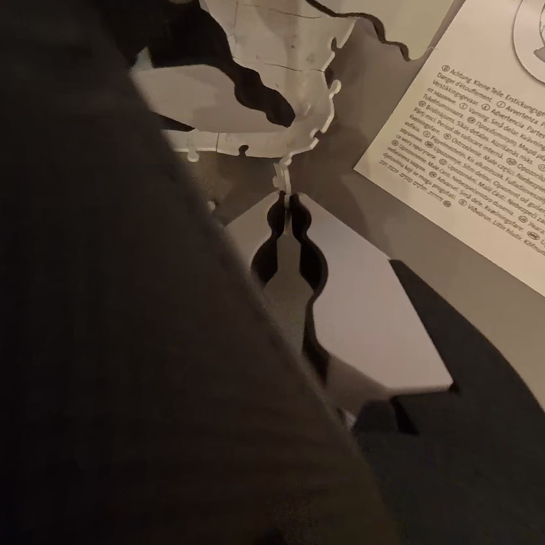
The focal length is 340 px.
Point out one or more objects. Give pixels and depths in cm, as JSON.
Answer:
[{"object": "shell", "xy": [279, 43], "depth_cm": 13.0}, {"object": "dark blurred mass", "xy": [38, 261], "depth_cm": 3.5}]

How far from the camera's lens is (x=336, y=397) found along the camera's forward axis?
0.075 meters

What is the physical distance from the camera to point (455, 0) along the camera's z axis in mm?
121

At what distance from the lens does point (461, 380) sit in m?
0.067

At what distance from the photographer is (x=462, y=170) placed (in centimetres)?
13.0

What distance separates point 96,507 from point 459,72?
16.5cm

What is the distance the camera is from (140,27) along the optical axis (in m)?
0.059

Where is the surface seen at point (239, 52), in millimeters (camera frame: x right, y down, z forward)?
(-15, -100, 143)

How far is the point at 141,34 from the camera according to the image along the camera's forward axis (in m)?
0.060

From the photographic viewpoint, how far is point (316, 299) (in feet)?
0.274

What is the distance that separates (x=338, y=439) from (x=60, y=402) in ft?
0.117

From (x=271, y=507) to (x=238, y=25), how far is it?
0.515 feet

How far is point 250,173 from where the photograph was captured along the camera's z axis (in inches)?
7.05

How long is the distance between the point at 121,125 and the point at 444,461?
63 mm

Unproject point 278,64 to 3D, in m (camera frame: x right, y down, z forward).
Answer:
(0.003, -0.091, 0.136)
